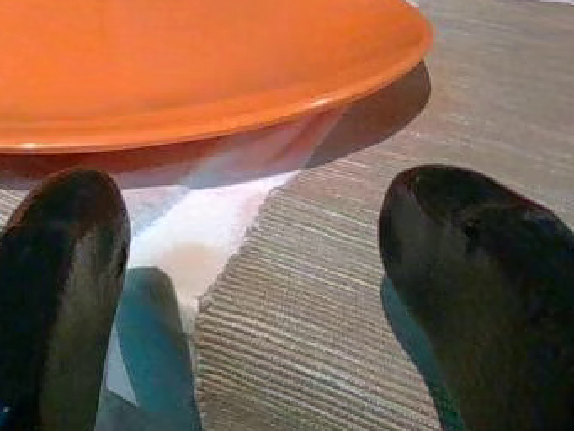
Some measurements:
What margin of depth does pixel (x=448, y=31) have over pixel (x=524, y=111)?
Just about 2.0 in.
Tell me if pixel (x=152, y=408) is farther away than pixel (x=520, y=56). True or false?
false
Pick the farther one: pixel (x=249, y=236) or pixel (x=546, y=199).
Pixel (x=546, y=199) lies farther out.
Estimate depth: pixel (x=347, y=135).
It's roughly 6.8 in from the lens.
Give an estimate of the distance between pixel (x=524, y=111) and pixel (x=520, y=56).
That's roughly 1.8 in.
